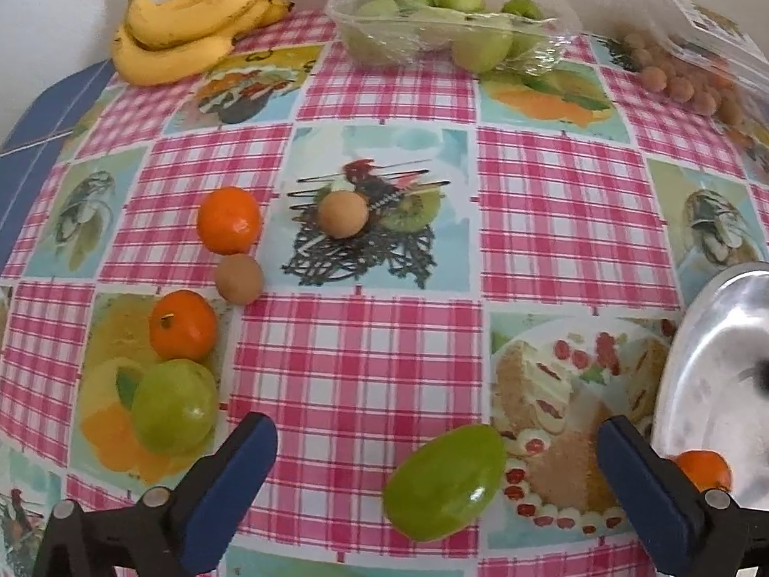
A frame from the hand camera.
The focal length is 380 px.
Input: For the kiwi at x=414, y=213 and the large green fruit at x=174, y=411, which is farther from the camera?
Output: kiwi
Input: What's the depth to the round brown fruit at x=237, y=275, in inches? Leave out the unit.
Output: 7
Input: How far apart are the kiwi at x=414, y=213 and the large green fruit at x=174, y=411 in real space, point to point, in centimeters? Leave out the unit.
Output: 16
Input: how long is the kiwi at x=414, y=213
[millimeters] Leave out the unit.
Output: 35
